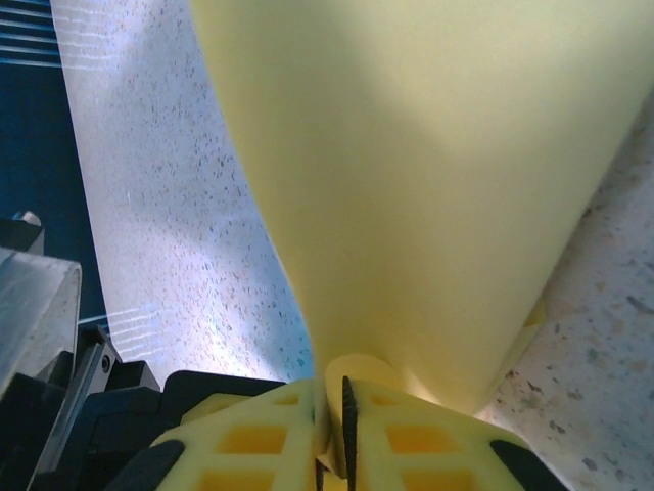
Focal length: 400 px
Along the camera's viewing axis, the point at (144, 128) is twenty-nine centimetres out.
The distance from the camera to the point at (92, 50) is forty centimetres.
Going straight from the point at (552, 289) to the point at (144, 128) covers twenty-nine centimetres.
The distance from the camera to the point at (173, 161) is twenty-five centimetres.
